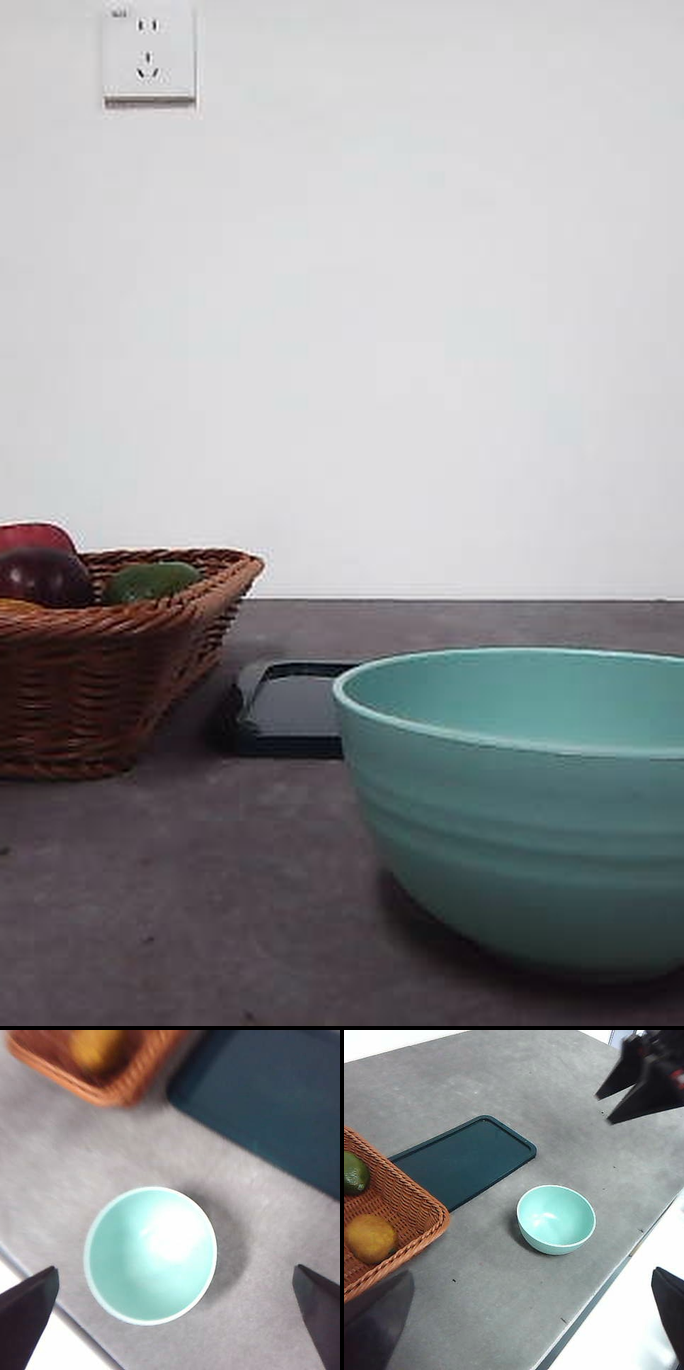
Let me know the depth of the golden oval fruit at pixel (346, 1172). (Unit: m)

0.487 m.

If I'm looking through this camera, how far away is the wicker basket at pixel (408, 1195)? (Unit: m)

0.480 m.

How far off is the bowl at pixel (555, 1218) from whoever took this picture? (Unit: m)

0.530 m.

For this image, determine the depth of the plate at pixel (465, 1156). (Unit: m)

0.619 m.

Range to the desk at pixel (536, 1094)? (Unit: m)

0.802 m.

What depth does the camera see the spot at (539, 1250) at? (Unit: m)

0.483 m.

So how far away from us is the spot at (655, 1150) in this picture? (Unit: m)

0.698 m.

